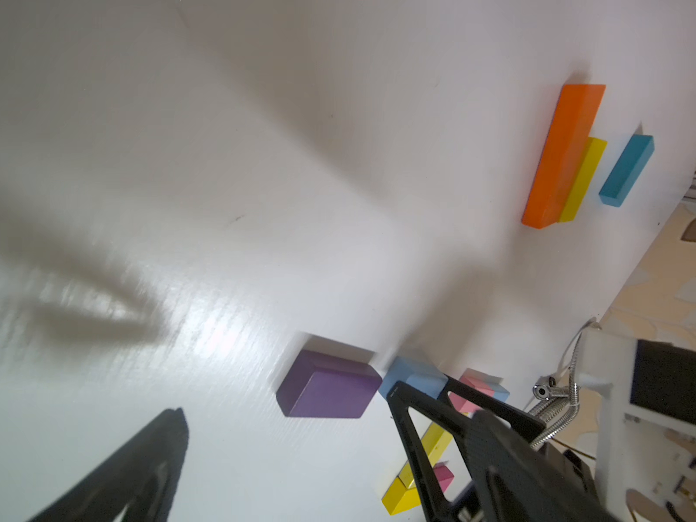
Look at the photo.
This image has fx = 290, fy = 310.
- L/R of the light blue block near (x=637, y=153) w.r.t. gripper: Right.
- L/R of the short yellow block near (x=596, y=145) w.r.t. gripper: Right.
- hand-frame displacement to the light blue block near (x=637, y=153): Right by 29.7 cm / up by 4.8 cm / forward by 22.9 cm.
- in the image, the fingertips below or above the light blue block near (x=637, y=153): Below.
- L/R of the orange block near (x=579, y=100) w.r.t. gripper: Right.
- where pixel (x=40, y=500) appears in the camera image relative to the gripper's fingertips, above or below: Below.
